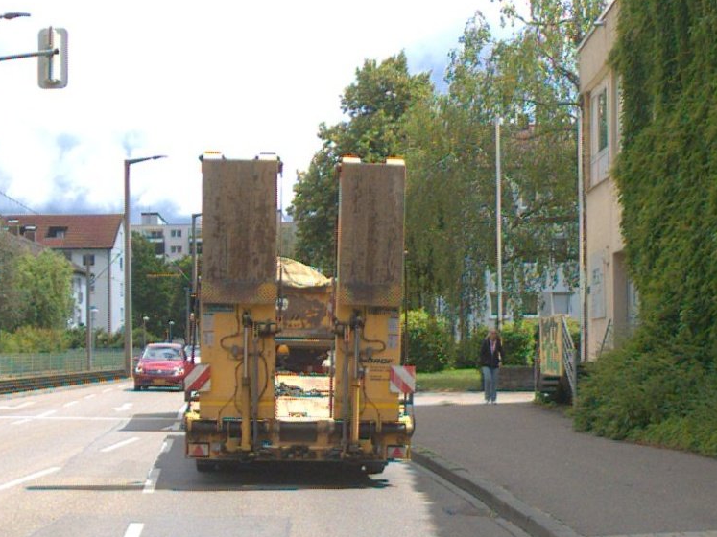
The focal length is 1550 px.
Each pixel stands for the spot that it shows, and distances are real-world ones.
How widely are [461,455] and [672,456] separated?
3.19m

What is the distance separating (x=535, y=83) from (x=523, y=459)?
121 feet

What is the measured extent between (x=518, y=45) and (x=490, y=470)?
3120cm

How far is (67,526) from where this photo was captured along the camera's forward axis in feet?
43.6

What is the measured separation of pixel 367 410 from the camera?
54.9 ft

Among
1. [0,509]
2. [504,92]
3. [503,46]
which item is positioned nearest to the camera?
[0,509]

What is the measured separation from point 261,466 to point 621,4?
60.3 feet

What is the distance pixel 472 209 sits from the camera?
49009 mm

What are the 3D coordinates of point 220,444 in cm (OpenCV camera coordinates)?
(-150, 183, 1674)

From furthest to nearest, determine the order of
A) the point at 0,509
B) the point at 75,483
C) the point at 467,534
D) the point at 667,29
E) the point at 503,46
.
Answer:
the point at 503,46
the point at 667,29
the point at 75,483
the point at 0,509
the point at 467,534

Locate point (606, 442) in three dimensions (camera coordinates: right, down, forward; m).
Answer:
(3.53, 2.36, 22.05)

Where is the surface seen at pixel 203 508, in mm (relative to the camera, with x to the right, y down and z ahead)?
(-1512, 2243, 15082)

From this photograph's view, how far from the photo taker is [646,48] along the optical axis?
96.6 ft

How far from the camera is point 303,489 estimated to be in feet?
56.7

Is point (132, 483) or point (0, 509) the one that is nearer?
point (0, 509)

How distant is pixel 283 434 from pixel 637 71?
16.1m

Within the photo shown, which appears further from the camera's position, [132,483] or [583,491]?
[132,483]

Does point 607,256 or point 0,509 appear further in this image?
point 607,256

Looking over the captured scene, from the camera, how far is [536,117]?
50185 mm

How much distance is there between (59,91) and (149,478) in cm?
1075

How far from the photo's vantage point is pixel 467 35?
1923 inches

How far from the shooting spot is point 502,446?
2252cm

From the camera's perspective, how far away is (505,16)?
53189 millimetres
